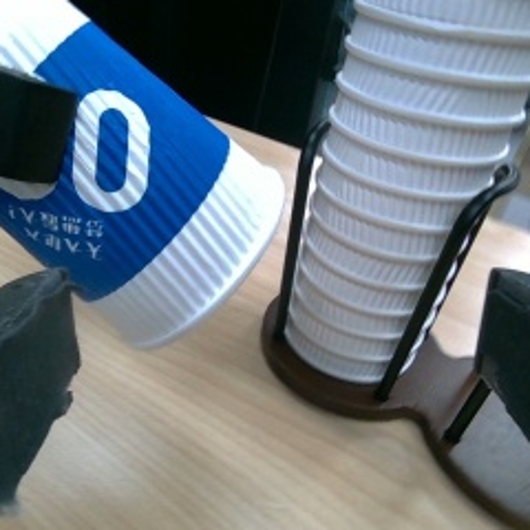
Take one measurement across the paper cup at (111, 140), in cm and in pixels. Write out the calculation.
True size ≈ 5.9 cm
Edges: (25, 247), (159, 83)
Size in pixels = √((159 - 25)² + (247 - 83)²) = 212 px
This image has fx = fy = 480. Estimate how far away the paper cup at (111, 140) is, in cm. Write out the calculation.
Depth = focal length × true size / size in pixels = 480 × 5.9 / 212 = 13.4 cm
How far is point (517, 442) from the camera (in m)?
0.235
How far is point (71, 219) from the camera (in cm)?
12.4
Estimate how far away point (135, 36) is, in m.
1.288
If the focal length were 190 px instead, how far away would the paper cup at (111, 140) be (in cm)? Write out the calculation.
Depth = focal length × true size / size in pixels = 190 × 5.9 / 212 = 5.3 cm
